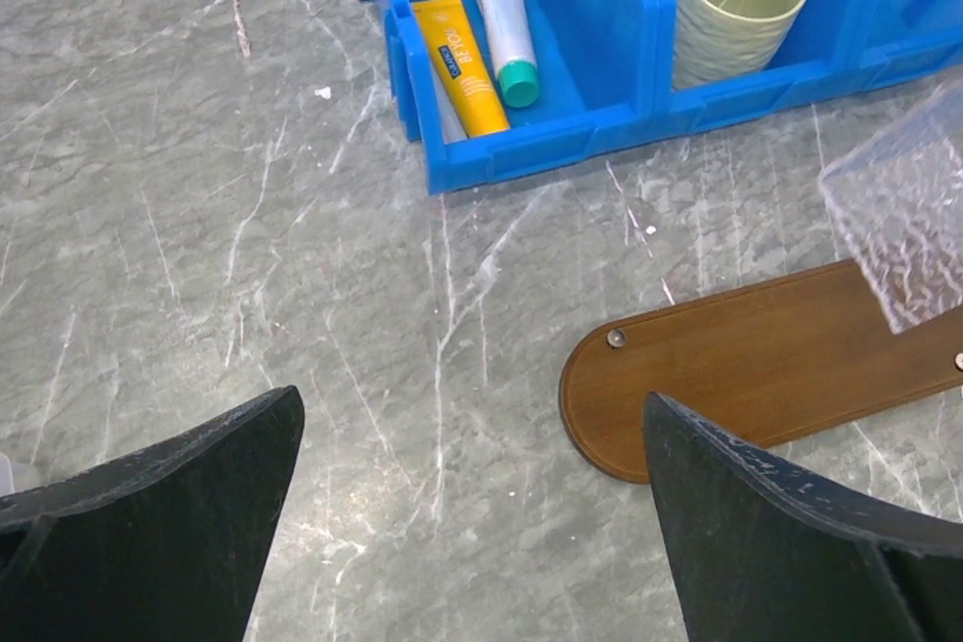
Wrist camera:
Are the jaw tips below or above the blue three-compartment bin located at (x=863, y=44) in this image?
below
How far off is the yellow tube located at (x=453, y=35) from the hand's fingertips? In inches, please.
14.8 in
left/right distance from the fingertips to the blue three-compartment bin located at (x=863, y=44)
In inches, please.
right 10.1 in
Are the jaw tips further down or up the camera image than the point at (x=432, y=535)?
up
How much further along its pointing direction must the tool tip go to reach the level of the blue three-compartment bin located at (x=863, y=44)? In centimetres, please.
33.3 cm
